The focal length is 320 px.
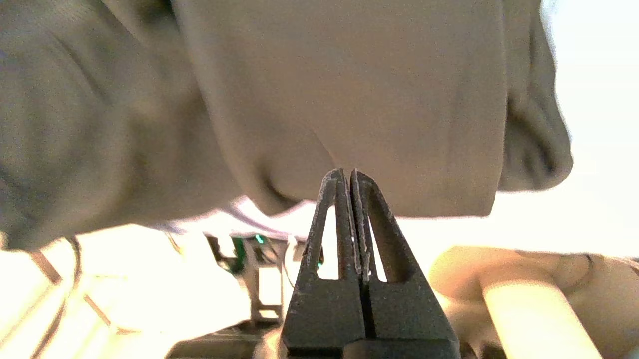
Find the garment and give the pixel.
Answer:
(349, 99)

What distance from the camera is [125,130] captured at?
0.26m

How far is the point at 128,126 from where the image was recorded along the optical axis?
260 mm

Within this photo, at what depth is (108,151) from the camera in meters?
0.27

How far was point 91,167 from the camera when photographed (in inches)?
11.18

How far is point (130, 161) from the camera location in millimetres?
281

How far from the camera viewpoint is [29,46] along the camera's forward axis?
0.792 feet

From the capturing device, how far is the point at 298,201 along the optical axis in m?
0.28

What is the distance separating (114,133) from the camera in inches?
10.40
